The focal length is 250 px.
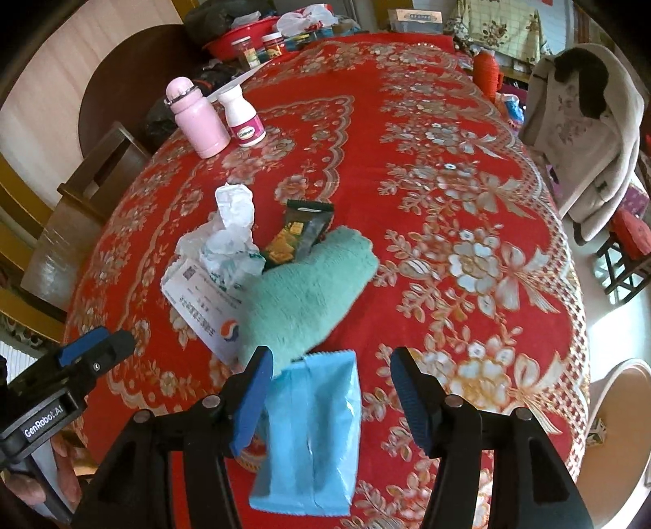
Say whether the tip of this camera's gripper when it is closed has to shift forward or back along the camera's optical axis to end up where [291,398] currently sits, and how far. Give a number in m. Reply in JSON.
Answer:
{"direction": "forward", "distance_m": 0.023}

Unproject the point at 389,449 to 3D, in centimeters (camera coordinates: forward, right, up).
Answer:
(14.3, 4.2, -10.9)

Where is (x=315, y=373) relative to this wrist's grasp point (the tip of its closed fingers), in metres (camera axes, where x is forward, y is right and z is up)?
(0.034, -0.009, -0.021)

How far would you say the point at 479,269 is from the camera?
0.18m

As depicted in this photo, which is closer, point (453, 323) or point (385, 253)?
point (453, 323)

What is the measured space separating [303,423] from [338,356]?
0.05m

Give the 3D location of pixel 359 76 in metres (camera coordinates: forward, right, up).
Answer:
(0.419, 0.074, 0.485)

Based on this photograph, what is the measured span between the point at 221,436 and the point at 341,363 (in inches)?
4.23

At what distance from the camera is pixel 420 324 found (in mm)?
176

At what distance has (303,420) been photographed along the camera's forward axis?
14.5 cm

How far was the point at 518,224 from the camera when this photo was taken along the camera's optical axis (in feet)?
0.62

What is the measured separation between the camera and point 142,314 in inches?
9.70

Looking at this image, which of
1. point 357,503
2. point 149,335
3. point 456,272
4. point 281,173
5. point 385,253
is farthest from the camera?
point 281,173

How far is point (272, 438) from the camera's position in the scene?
0.14 m

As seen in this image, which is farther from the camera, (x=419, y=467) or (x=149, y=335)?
(x=149, y=335)

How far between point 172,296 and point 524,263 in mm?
324

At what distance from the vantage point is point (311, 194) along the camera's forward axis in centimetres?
25.8

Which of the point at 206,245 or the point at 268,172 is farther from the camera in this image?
the point at 268,172

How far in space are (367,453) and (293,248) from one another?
16.5 cm

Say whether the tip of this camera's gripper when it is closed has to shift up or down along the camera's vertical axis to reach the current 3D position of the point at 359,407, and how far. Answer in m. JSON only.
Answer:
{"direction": "down", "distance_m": 0.041}

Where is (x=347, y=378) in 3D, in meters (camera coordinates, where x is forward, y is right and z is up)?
(0.158, 0.013, -0.059)

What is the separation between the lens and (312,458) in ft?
0.43

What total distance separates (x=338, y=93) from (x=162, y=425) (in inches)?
21.32

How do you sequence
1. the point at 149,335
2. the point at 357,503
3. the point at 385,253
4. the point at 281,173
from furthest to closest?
the point at 281,173 → the point at 149,335 → the point at 385,253 → the point at 357,503

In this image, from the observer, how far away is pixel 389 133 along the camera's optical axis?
28.6 centimetres

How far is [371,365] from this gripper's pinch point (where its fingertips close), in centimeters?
5.5

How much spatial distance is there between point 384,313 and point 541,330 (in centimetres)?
13.7
